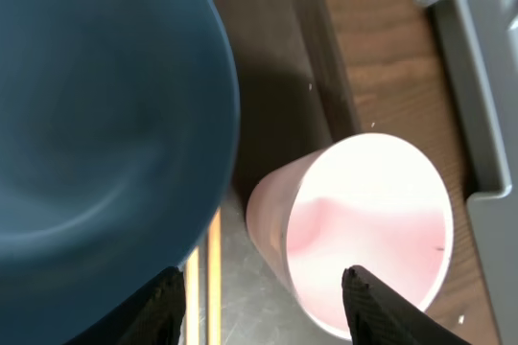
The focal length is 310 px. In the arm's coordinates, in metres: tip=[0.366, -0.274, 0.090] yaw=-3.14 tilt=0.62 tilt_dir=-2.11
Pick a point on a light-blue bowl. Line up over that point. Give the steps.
Light-blue bowl: pixel (96, 101)
Spot straight below the gripper: (206, 240)
Offset right in the picture ≈ -0.060 m
Offset up in the picture ≈ 0.074 m
Picture right, in the arm's axes = (cos(yaw), sin(yaw)) = (cos(-3.14), sin(-3.14)) = (-1.000, -0.002)
Picture up, in the arm's axes = (-sin(yaw), cos(yaw)) = (0.002, -1.000)
Move = offset right × picture right + offset up × picture up = -0.060 × (-1.000, -0.002) + 0.074 × (0.002, -1.000) = (0.060, -0.074) m
Goal = tip + move = (0.366, -0.274) + (0.060, -0.074) = (0.426, -0.348) m
Length of the move = √(0.060² + (-0.074)²) = 0.095 m
Lined up before moving (within 0.02 m)? 0.095 ≥ 0.02, so no
